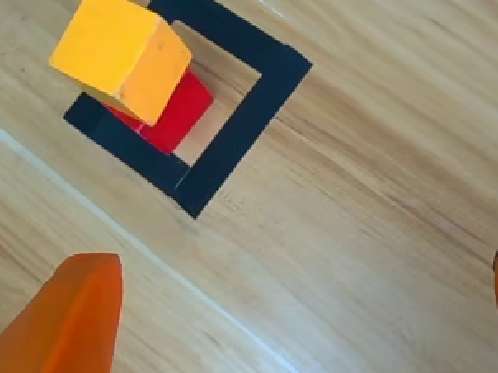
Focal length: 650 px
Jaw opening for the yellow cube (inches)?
Edge to edge, the yellow cube spans 2.1 in.

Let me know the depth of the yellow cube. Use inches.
From the viewpoint of this photo, the yellow cube is 10.8 in away.

